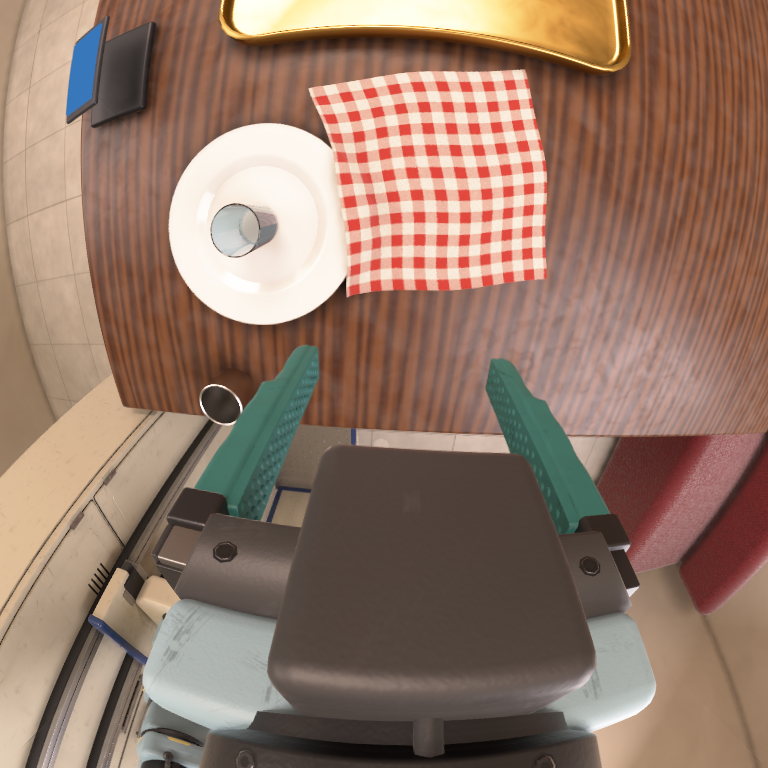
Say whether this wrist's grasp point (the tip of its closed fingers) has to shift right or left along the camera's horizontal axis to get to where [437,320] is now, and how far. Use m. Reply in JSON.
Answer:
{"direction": "right", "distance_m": 0.060}

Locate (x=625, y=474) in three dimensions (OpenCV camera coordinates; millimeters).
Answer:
(1090, 408, 1324)

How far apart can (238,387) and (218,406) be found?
0.208 ft

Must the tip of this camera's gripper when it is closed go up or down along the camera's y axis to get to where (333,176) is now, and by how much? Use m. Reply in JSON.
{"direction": "up", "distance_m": 0.230}

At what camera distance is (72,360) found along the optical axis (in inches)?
53.55

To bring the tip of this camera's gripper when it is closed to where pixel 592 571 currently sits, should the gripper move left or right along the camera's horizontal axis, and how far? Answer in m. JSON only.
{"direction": "right", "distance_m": 0.029}

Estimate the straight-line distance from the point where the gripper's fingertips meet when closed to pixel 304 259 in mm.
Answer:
310

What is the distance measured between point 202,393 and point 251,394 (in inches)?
2.99

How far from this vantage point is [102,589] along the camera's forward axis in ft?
1.230

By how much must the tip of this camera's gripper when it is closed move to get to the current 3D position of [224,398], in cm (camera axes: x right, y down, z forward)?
(-25.7, 3.0, 35.0)

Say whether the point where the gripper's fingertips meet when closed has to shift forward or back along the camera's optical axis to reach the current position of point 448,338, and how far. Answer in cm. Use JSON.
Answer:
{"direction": "forward", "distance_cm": 30.1}

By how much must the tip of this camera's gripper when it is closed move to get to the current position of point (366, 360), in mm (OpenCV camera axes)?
(-34, -24, 321)

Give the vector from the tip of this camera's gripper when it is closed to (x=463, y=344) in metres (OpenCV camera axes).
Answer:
(0.098, -0.046, 0.304)

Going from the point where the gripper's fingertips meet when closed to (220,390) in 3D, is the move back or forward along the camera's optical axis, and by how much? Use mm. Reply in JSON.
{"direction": "forward", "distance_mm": 347}

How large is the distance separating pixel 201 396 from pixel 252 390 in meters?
0.079

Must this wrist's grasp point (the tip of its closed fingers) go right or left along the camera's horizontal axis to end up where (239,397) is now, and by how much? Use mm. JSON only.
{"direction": "left", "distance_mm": 207}

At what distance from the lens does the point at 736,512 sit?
3.106 ft

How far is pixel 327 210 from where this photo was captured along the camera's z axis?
0.381m

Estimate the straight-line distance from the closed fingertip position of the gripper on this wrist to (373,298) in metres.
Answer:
0.297

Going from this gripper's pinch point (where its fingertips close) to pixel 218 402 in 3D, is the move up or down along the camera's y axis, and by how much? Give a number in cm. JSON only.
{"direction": "down", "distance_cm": 3.6}
